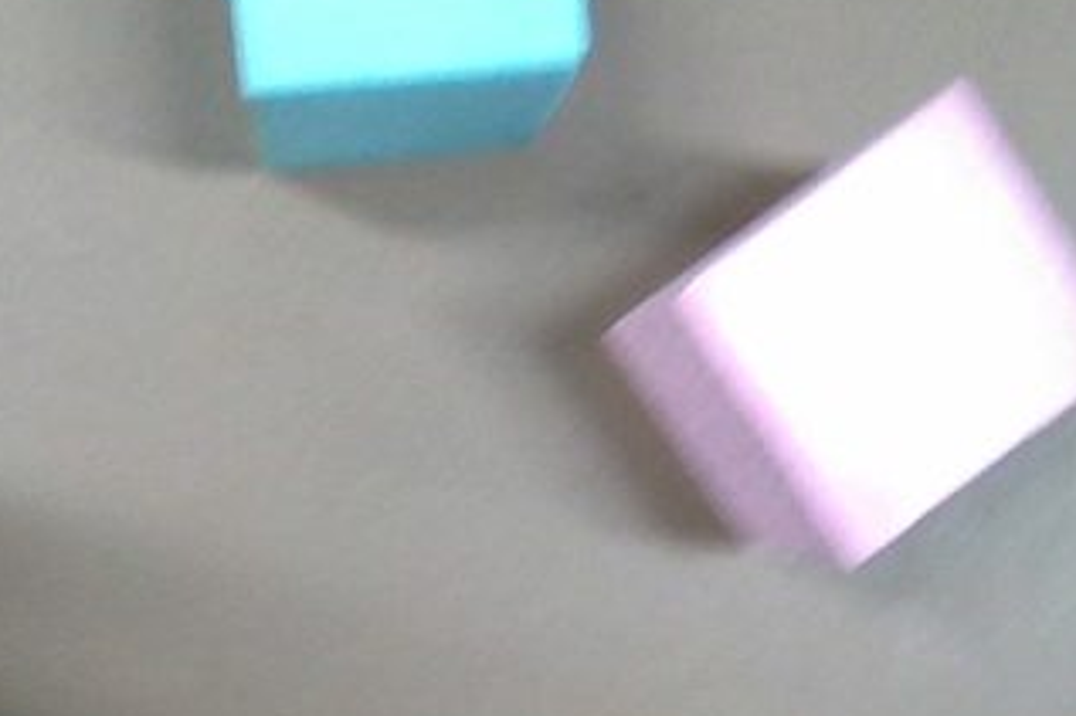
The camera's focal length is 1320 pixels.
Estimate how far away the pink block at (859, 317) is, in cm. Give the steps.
Real size: about 6.0 cm
Edges: (781, 205), (971, 477)
Size in the image = sqrt((971 - 781)^2 + (477 - 205)^2) = 332 px
Distance = focal length * real size / size in the image = 1320 * 6.0 / 332 = 23.9 cm
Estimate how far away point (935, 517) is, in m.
0.296
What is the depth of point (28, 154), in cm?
28.1
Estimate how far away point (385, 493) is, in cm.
28.9
